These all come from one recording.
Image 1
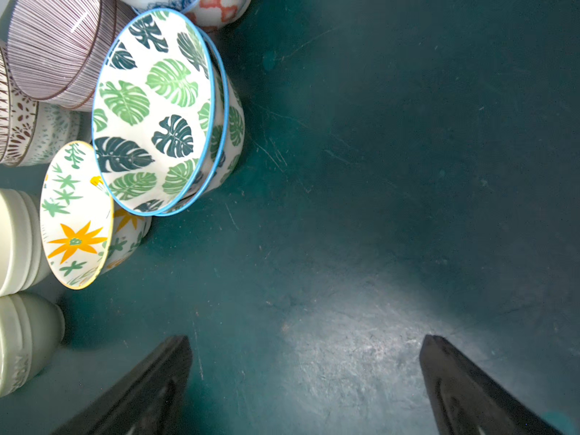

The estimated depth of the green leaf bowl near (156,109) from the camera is 0.213m.
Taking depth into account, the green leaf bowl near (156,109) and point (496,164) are 0.255m apart.
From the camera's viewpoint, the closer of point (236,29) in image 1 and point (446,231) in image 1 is point (446,231) in image 1.
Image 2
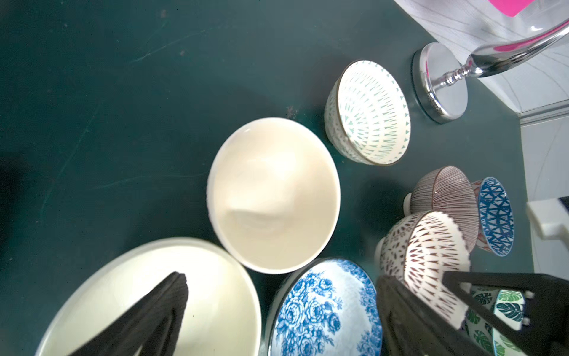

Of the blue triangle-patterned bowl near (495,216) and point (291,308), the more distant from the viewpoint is the blue triangle-patterned bowl near (495,216).
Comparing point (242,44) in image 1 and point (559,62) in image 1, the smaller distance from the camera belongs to point (559,62) in image 1.
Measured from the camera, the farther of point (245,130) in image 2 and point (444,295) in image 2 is point (444,295) in image 2.
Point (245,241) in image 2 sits 0.171m from the camera.
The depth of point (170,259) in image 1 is 0.247m.
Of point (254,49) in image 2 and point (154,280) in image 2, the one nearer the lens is point (154,280) in image 2.
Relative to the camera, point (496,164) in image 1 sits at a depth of 0.139m.
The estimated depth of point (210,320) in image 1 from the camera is 0.225m.
